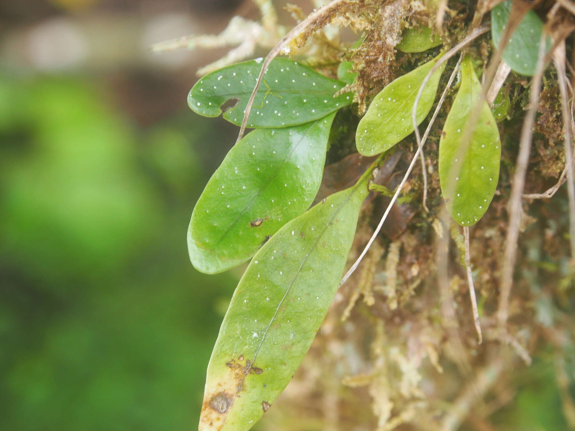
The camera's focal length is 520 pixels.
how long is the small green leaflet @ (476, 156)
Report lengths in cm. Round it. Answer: 4
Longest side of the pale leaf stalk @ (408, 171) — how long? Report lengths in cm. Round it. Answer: 6
